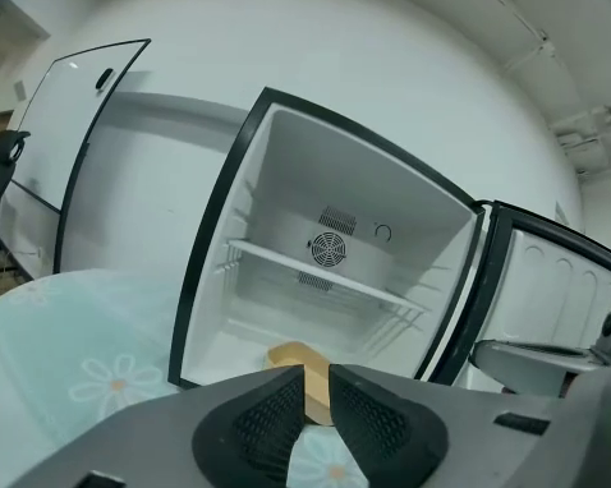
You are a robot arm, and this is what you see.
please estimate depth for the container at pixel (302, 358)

That's 33.5 centimeters.

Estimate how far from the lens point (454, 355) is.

Around 21.4 centimeters.

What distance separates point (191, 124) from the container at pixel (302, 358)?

About 111.4 centimeters, straight-line.

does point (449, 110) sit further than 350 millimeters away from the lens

Yes.

